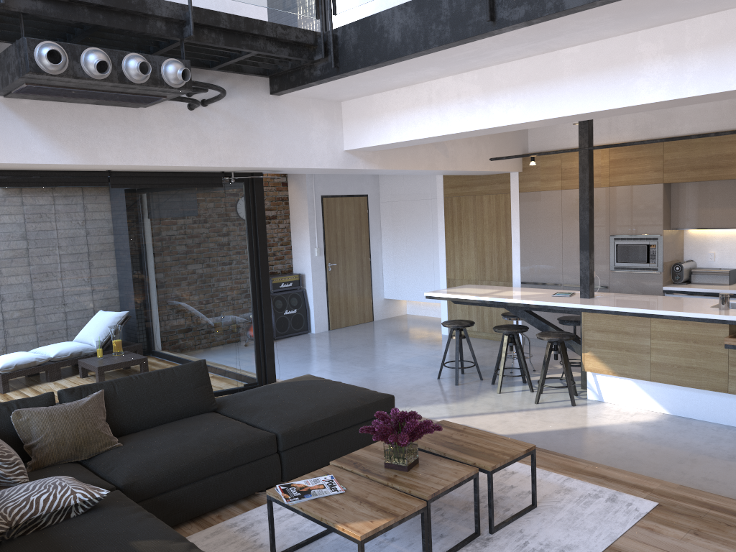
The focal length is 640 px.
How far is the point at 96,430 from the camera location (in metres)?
3.56

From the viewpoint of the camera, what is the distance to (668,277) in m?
7.09

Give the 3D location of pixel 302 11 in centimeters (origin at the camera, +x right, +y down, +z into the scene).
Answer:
(-48, -202, 468)

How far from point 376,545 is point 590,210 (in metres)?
4.10

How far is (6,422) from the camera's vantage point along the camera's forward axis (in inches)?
135

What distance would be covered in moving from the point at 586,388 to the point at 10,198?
5.41 metres

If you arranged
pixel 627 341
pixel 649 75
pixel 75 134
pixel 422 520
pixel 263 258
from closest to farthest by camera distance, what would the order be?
pixel 422 520 < pixel 649 75 < pixel 75 134 < pixel 627 341 < pixel 263 258

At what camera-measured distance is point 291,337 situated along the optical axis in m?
9.70

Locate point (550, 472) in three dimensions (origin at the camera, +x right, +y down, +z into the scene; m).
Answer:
(1.11, 1.14, 3.88)

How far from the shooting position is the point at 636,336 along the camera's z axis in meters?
5.48

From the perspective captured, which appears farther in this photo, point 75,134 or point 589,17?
point 75,134

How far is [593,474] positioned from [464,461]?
1.07 meters

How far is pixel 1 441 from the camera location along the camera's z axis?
3103mm

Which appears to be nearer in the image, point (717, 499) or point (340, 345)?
point (717, 499)

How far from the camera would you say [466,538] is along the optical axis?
3.11 meters

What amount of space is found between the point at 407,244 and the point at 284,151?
200 inches

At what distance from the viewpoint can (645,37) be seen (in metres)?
3.93

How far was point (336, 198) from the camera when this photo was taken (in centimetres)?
1007

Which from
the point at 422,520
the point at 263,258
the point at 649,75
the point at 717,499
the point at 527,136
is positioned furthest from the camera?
the point at 527,136

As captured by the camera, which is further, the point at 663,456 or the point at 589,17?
the point at 663,456

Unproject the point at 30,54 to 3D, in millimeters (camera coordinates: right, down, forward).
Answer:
(-1834, -1259, 3464)

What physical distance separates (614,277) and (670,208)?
964 millimetres

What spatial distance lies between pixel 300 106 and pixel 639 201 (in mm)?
3945
